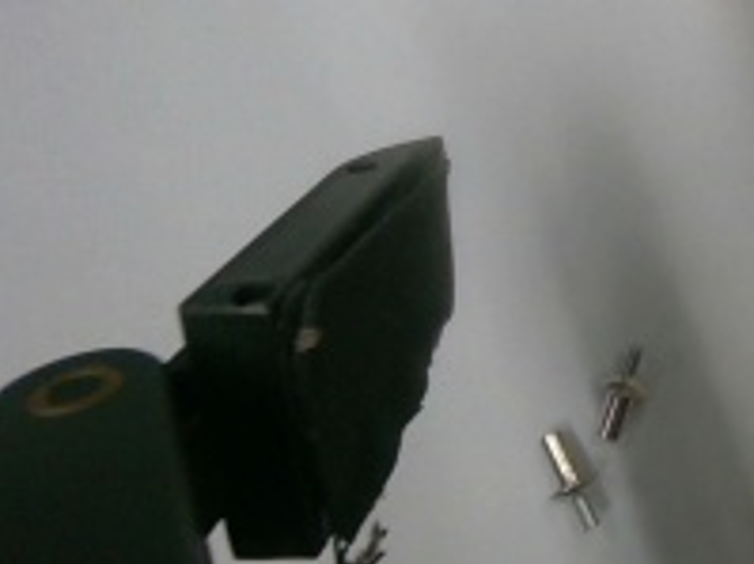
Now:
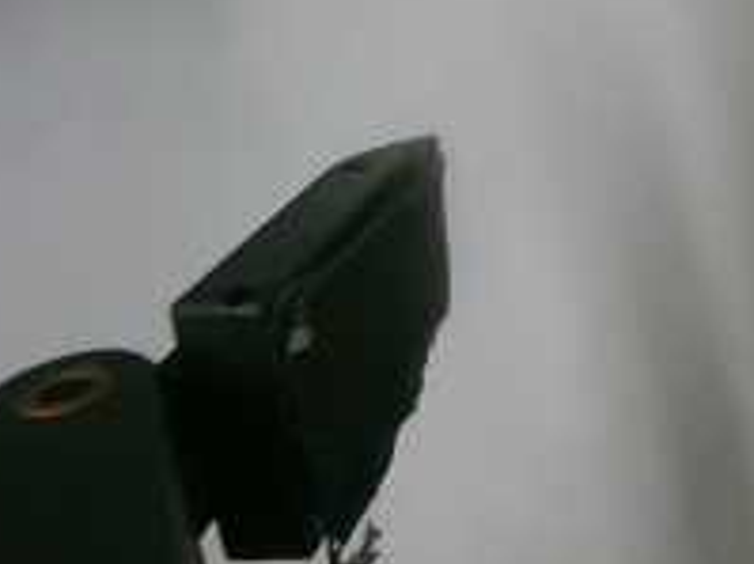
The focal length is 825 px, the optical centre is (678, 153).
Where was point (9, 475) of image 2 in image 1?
on the gripper
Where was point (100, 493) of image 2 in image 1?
on the gripper
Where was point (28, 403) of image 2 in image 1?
on the gripper
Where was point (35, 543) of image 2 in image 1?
on the gripper
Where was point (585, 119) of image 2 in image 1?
out of view
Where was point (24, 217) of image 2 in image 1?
out of view
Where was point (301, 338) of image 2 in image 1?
on the gripper
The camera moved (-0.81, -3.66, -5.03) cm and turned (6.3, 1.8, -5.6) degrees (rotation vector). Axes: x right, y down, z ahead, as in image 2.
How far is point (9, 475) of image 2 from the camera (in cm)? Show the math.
Match in image 1: it moves with the camera, so can't triangulate
Depth by eye ≈ 5.4 cm
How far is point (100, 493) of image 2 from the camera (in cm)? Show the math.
Match in image 1: it moves with the camera, so can't triangulate
Depth by eye ≈ 5.3 cm
